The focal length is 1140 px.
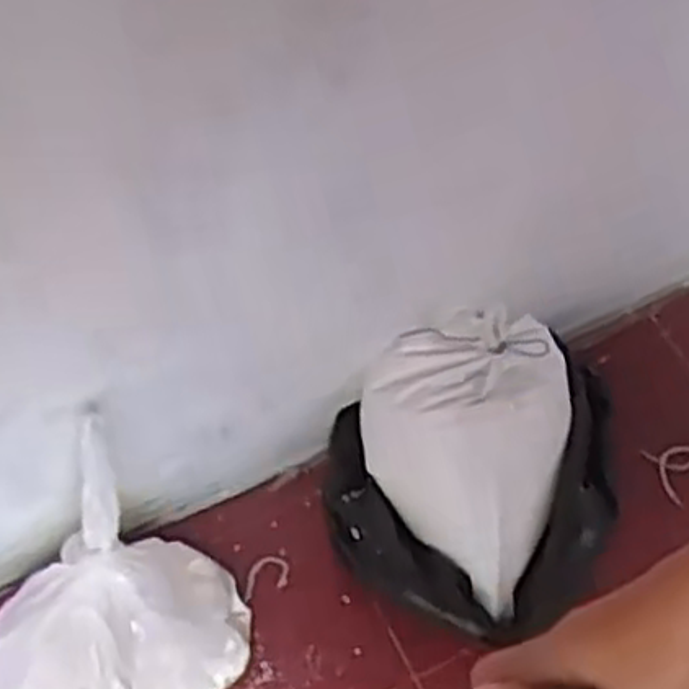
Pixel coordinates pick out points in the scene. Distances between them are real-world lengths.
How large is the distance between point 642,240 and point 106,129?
61.2cm

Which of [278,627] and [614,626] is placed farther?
[278,627]

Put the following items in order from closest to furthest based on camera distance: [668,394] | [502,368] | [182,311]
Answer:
[182,311] → [502,368] → [668,394]

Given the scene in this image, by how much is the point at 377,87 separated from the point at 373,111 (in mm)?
22

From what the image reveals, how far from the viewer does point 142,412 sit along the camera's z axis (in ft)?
3.178

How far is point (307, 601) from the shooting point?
1.047 m

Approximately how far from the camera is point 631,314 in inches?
46.80

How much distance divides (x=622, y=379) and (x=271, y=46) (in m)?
0.591

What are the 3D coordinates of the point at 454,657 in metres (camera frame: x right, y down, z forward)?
(0.097, 0.276, 1.000)

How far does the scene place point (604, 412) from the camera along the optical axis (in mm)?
1085

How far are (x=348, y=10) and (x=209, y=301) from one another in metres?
0.277

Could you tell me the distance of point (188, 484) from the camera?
42.66 inches

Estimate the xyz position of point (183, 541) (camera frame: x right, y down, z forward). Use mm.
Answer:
(-148, 181, 1061)

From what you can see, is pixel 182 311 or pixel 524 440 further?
pixel 524 440

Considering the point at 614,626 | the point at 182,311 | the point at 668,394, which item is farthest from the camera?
the point at 668,394

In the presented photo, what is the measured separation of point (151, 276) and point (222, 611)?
1.125 feet

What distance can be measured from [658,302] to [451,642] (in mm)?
428

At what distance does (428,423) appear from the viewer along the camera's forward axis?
101.5 centimetres

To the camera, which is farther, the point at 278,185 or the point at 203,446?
the point at 203,446

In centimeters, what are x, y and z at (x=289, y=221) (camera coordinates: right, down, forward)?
(-4.0, -9.0, 83.2)

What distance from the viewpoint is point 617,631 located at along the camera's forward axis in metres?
0.455

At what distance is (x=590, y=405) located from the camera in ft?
3.514

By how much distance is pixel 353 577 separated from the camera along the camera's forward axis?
40.35 inches
